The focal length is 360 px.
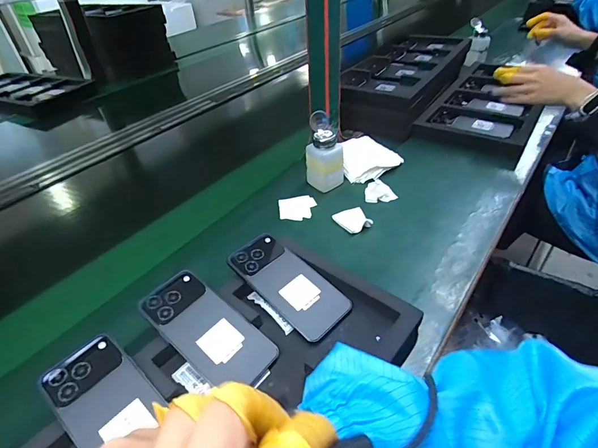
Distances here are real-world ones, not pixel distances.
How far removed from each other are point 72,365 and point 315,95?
0.55m

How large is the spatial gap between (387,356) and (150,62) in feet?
4.16

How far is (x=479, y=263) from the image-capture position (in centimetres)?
50.5

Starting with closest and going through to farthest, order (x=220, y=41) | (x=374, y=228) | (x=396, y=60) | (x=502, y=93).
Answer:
(x=374, y=228), (x=502, y=93), (x=396, y=60), (x=220, y=41)

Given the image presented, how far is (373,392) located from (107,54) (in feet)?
4.32

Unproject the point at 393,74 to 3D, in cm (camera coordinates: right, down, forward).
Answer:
(22.3, -35.4, 86.1)

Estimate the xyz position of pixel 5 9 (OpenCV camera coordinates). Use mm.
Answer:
(-1569, -1149, 1949)

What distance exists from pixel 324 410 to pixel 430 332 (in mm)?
250

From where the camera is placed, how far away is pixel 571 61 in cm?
100.5

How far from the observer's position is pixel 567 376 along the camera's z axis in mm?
235

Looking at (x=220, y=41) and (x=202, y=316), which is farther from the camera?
(x=220, y=41)

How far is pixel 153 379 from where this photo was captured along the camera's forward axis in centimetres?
37.5

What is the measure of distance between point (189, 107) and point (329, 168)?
1.735 ft

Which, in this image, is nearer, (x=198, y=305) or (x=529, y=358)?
(x=529, y=358)

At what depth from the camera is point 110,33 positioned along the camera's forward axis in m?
1.14

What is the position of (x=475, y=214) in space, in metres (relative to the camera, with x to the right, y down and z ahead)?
(0.281, -0.016, 0.579)

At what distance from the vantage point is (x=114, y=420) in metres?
0.35

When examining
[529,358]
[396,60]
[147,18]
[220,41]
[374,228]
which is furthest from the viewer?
[220,41]

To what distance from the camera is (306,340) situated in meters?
0.42

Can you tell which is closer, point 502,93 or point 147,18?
point 502,93

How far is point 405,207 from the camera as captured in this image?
606 millimetres

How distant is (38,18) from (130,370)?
145.8 centimetres

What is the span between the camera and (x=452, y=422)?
220mm
